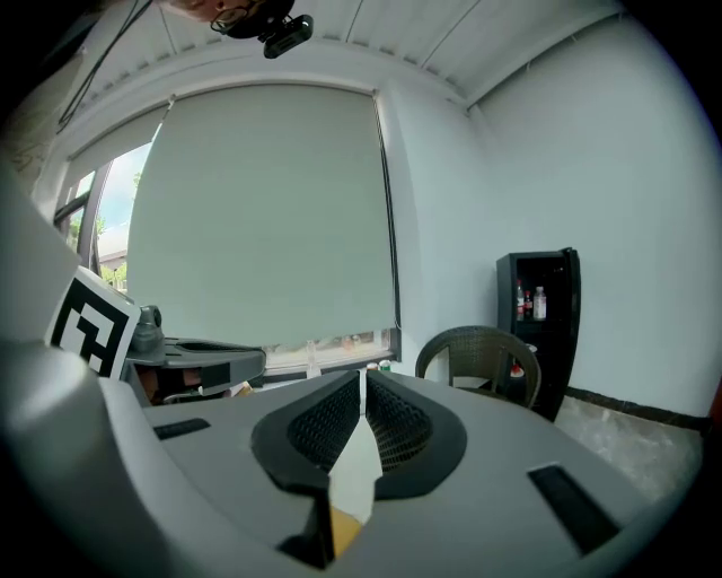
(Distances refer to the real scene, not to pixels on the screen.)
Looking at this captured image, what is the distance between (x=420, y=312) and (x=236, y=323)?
0.998m

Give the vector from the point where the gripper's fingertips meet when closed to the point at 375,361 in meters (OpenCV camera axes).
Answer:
(0.100, 0.446, 0.975)

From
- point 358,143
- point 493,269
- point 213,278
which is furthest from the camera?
point 493,269

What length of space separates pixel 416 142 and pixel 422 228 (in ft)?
2.049

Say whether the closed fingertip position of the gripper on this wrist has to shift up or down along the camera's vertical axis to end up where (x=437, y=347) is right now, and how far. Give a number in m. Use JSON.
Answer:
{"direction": "down", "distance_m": 0.259}

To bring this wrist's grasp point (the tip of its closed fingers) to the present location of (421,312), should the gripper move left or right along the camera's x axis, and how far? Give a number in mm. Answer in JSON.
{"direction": "right", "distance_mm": 340}

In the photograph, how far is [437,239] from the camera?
92.0 centimetres

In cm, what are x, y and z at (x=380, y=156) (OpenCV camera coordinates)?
(14.3, -95.1, 106.3)

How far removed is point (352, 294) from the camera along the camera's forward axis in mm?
1000

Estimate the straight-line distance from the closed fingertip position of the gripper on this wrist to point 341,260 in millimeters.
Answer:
902

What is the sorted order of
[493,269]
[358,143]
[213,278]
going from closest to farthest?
[213,278]
[358,143]
[493,269]

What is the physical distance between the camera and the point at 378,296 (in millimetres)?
1058

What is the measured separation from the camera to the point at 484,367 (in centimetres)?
71.8

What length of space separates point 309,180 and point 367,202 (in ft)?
1.254

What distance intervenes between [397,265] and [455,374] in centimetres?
72.7

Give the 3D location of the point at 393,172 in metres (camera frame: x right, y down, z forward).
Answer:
(0.218, -0.781, 1.025)

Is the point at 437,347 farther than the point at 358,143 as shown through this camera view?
No

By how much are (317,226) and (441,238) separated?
72.5cm

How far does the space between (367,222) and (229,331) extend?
1006mm

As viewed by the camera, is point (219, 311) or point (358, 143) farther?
point (358, 143)

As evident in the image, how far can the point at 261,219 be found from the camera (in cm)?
82.2

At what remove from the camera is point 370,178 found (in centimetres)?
103.7

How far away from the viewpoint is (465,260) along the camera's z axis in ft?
3.289

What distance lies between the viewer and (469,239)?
102.5 centimetres

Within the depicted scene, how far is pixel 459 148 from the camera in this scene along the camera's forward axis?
3.436 ft

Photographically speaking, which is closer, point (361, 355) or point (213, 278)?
point (213, 278)

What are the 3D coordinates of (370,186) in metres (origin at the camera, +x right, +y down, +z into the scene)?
(0.063, -0.664, 1.038)
